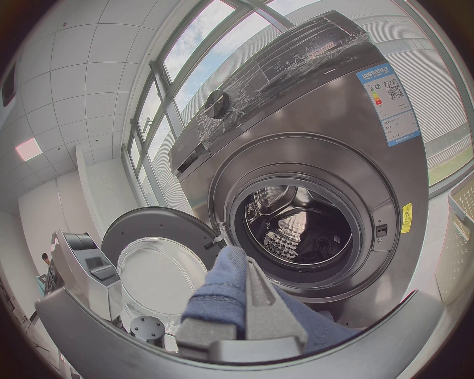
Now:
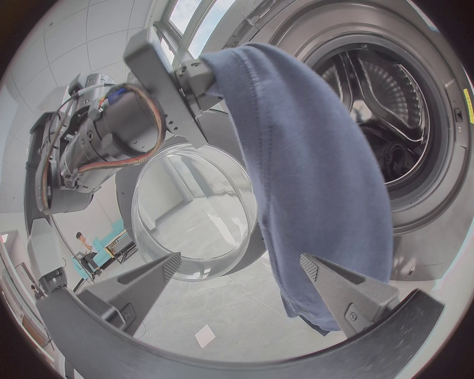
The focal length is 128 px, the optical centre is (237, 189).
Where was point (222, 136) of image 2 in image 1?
[182, 235]
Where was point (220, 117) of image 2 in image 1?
[180, 221]
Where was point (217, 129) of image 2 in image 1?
[179, 230]
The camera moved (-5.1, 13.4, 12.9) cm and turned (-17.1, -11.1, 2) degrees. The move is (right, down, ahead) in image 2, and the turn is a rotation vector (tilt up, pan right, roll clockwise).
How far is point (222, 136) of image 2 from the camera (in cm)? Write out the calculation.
Same point in image 1: (182, 235)
Lens distortion: too large to triangulate
Depth ≈ 24.8 cm
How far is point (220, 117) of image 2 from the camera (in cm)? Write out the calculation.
Same point in image 1: (180, 221)
Lens distortion: too large to triangulate
Depth ≈ 23.9 cm
